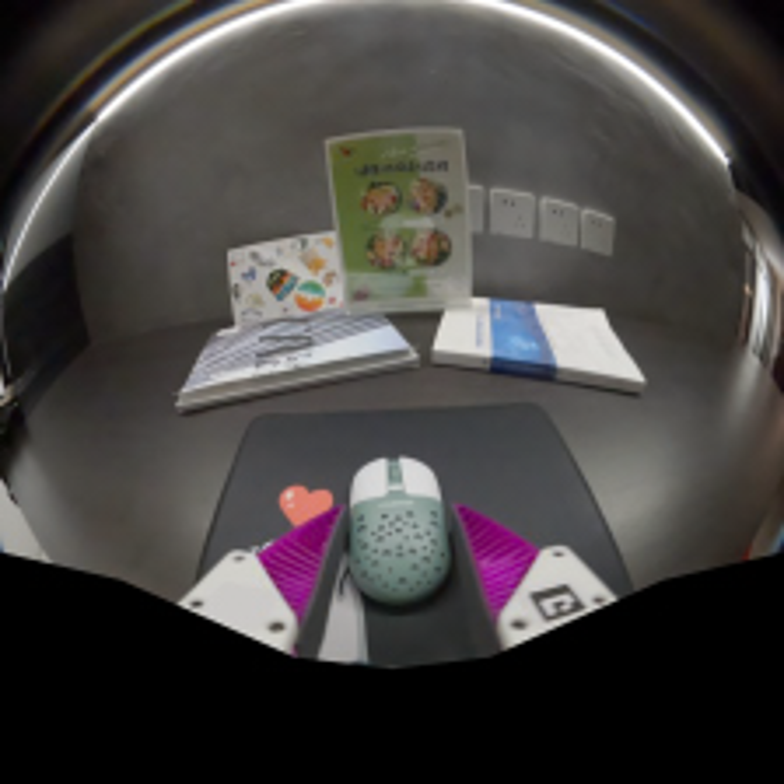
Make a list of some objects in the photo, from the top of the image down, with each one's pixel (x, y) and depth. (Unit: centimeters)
- green menu sign: [400, 201], 40.2 cm
- white wall socket: [512, 215], 46.6 cm
- white wall socket: [558, 222], 46.2 cm
- white wall socket: [596, 229], 45.5 cm
- white card with stickers: [292, 278], 50.4 cm
- white and blue book: [498, 337], 39.3 cm
- striped magazine: [260, 358], 38.3 cm
- black mouse pad: [512, 463], 23.7 cm

